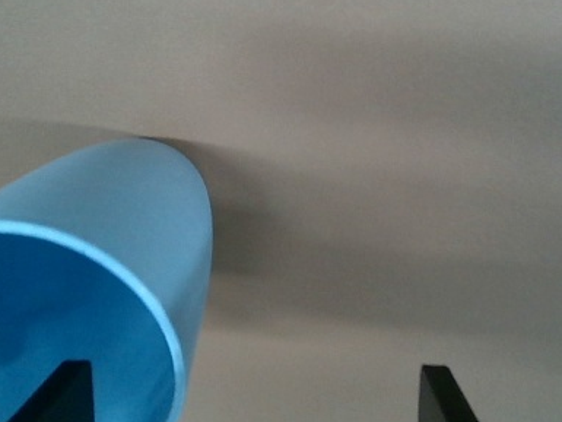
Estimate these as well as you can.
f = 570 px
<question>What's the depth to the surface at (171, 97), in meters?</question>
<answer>0.217</answer>
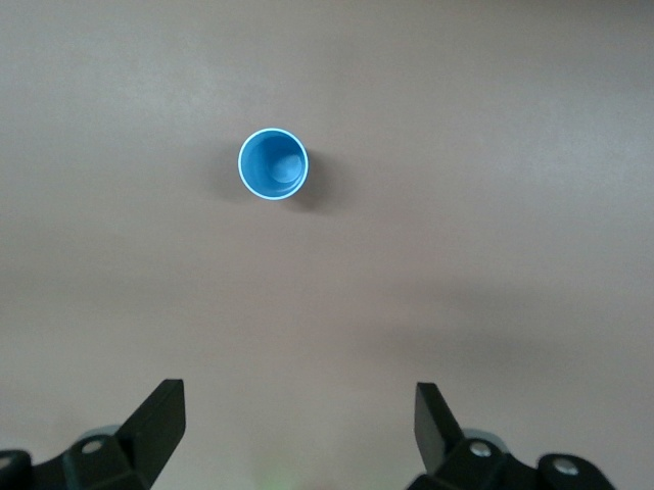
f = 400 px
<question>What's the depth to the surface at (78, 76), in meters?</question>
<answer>0.524</answer>
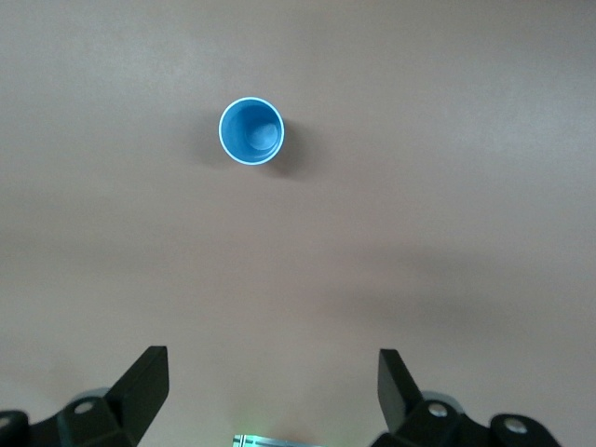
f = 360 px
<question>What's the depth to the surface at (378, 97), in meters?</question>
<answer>0.520</answer>
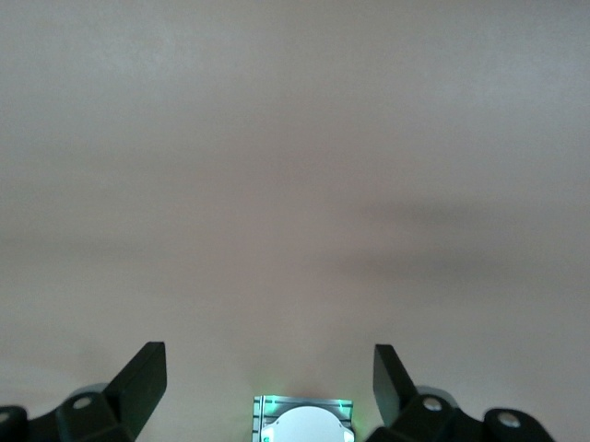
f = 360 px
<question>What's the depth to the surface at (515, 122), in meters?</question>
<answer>0.545</answer>
